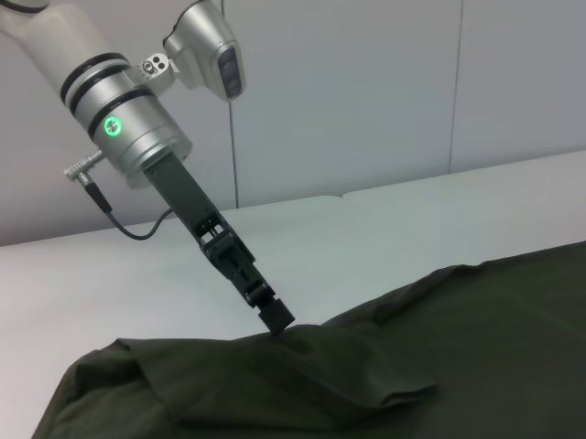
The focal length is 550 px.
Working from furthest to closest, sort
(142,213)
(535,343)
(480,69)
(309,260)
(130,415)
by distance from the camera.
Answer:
1. (480,69)
2. (142,213)
3. (309,260)
4. (535,343)
5. (130,415)

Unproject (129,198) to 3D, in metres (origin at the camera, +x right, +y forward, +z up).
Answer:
(-0.244, 0.805, 0.032)

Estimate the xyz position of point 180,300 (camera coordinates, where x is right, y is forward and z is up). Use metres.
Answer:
(-0.121, 0.573, -0.082)

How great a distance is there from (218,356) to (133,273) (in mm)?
235

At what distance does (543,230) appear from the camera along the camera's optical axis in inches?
27.87

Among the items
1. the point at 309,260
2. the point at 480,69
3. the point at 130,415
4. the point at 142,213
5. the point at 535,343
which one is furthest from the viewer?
the point at 480,69

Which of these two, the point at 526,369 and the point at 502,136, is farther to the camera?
the point at 502,136

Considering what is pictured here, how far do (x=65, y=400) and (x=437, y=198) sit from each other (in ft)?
1.973

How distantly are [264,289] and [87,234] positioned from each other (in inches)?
16.72

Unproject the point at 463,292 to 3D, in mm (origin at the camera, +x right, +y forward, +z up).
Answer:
(166, 559, -71)

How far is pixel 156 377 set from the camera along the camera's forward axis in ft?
1.390

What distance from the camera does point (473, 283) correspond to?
575 millimetres

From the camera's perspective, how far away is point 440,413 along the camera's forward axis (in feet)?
1.285

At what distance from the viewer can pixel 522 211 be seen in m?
0.776

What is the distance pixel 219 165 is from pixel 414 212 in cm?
29.6

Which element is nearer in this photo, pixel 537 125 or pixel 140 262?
pixel 140 262

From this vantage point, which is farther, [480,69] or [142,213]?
[480,69]

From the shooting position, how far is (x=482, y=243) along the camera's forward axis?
675mm

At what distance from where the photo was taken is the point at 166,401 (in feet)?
1.323

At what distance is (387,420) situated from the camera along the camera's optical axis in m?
0.385

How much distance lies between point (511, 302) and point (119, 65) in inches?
16.07

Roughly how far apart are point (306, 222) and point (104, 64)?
15.79 inches

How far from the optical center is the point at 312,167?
0.891 metres
